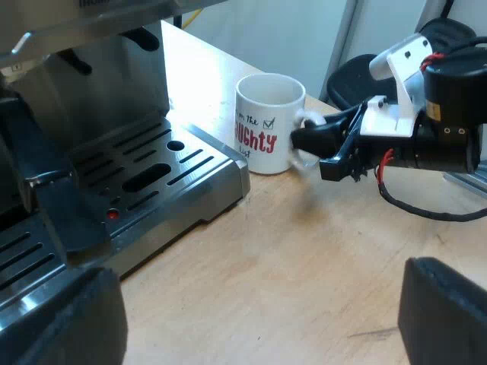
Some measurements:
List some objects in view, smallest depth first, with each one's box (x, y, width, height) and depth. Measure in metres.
- silver espresso machine: [0, 0, 250, 332], 0.440 m
- black chair: [326, 17, 150, 93], 1.161 m

